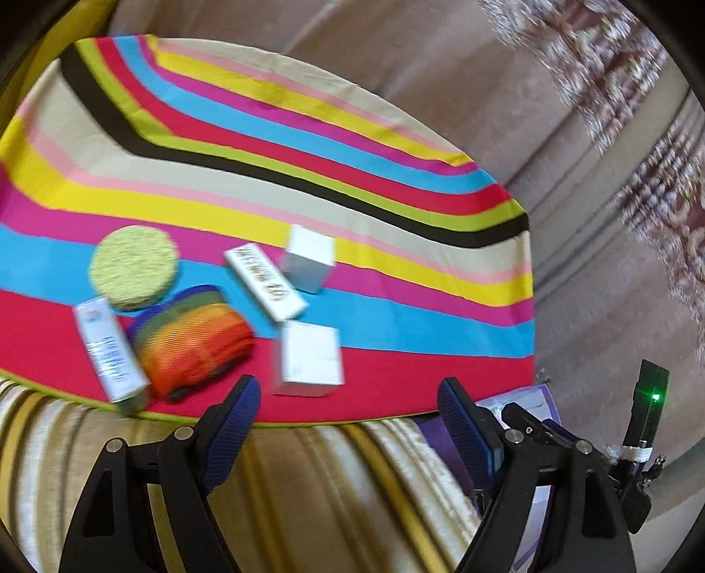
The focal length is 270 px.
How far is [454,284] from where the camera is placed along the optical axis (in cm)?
42.3

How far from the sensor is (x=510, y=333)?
43.2cm

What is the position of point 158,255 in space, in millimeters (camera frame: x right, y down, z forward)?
(-149, -38, 174)

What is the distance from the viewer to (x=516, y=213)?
0.47 metres

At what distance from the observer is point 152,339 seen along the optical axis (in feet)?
0.42

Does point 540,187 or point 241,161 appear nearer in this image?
point 241,161

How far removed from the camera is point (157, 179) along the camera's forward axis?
235mm

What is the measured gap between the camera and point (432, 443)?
261mm

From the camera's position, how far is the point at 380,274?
1.076 ft

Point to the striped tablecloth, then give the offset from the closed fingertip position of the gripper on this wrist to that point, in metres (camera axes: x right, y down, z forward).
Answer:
[397,247], offset (0.073, -0.119, 0.263)

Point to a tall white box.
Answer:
(110,353)

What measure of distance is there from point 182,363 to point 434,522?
186 millimetres

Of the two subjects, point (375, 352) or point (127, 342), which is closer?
point (127, 342)

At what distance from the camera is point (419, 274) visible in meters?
0.38

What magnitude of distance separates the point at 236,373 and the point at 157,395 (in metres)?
0.06

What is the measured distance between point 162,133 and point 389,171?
0.45 meters

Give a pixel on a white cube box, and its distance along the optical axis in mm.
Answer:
(309,258), 219 mm

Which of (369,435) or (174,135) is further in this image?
(174,135)

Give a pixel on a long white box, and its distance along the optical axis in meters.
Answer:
[265,282], 0.213 meters

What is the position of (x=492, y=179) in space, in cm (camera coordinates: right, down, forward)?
(33.8, -29.1, 52.2)

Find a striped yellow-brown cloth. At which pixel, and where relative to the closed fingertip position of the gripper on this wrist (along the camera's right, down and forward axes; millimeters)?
(309,494), offset (-21, 70, -8)

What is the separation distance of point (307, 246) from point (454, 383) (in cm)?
16.9
